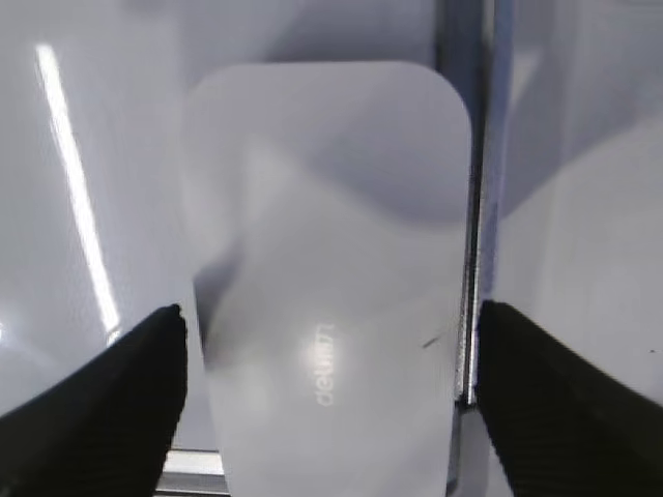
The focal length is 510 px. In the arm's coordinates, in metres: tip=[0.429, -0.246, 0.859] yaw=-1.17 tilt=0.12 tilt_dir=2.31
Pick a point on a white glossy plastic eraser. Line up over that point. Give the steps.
White glossy plastic eraser: at (326, 280)
Where the gripper would land: (329, 336)
Offset right in the image ≈ -0.001 m
Offset up in the image ≈ 0.017 m
Image right, in the arm's axes = (cos(yaw), sin(yaw)) = (cos(-1.17), sin(-1.17)) = (0.390, -0.921)
Image up, in the arm's axes = (-sin(yaw), cos(yaw)) = (0.921, 0.390)
Move = offset right × image right + offset up × image up = -0.001 × (0.390, -0.921) + 0.017 × (0.921, 0.390) = (0.015, 0.008) m
Goal = tip + move = (0.429, -0.246) + (0.015, 0.008) = (0.444, -0.238) m
Length of the move = √(0.015² + 0.008²) = 0.017 m
Lined up before moving (within 0.02 m)? 0.017 < 0.02, so yes
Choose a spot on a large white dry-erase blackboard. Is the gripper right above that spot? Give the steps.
Large white dry-erase blackboard: at (478, 206)
Where the gripper would land: (329, 336)
Offset right in the image ≈ 0.036 m
Offset up in the image ≈ 0.024 m
Image right, in the arm's axes = (cos(yaw), sin(yaw)) = (cos(-1.17), sin(-1.17)) = (0.390, -0.921)
Image up, in the arm's axes = (-sin(yaw), cos(yaw)) = (0.921, 0.390)
Move = offset right × image right + offset up × image up = 0.036 × (0.390, -0.921) + 0.024 × (0.921, 0.390) = (0.036, -0.024) m
Goal = tip + move = (0.429, -0.246) + (0.036, -0.024) = (0.465, -0.270) m
Length of the move = √(0.036² + (-0.024)²) = 0.043 m
Lined up (within 0.02 m)? 0.043 ≥ 0.02, so no
